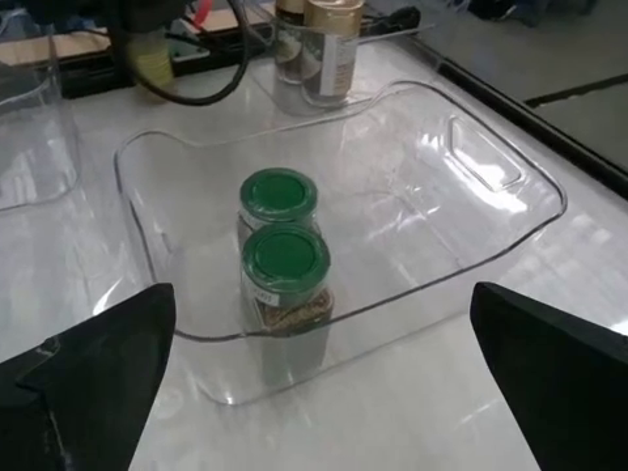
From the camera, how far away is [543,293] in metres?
0.351

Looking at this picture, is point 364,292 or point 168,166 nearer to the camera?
point 168,166

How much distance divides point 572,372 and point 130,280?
0.311m

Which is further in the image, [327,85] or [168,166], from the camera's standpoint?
[327,85]

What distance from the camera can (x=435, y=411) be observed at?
279mm

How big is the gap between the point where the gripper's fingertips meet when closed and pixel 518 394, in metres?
0.045

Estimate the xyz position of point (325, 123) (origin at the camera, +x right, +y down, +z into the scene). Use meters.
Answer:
(0.012, -0.127, 0.487)

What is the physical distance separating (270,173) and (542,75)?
270.2cm

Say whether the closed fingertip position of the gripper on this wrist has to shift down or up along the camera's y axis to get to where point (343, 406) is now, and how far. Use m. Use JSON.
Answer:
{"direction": "down", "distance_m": 0.092}

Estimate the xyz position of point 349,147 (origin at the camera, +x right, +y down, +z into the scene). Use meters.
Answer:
(0.038, -0.095, 0.462)

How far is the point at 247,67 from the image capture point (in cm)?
55.8

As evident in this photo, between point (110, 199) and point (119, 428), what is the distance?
345 millimetres

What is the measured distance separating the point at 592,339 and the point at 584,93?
2.801 m

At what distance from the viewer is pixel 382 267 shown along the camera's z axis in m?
0.355

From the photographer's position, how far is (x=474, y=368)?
0.989ft

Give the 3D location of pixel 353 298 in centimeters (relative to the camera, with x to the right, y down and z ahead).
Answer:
(3.0, 4.9, 33.1)

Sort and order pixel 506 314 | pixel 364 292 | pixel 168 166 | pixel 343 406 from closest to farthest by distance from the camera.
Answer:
pixel 506 314 < pixel 343 406 < pixel 168 166 < pixel 364 292

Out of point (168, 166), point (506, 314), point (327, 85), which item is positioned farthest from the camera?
point (327, 85)

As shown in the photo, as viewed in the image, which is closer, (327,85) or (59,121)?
(59,121)

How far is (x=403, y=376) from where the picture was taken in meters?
0.293

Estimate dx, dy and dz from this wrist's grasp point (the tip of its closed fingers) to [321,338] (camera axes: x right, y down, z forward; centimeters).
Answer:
(-0.1, 3.8, 12.7)

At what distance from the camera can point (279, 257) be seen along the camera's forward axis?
0.694 feet

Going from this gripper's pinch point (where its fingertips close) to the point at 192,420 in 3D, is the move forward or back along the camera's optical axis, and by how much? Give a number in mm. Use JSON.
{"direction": "forward", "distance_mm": 151}

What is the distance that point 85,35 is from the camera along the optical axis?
0.590 m

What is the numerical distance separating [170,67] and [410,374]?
44.4 centimetres

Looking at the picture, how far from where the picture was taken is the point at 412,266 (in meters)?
0.357

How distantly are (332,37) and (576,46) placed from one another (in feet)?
9.849
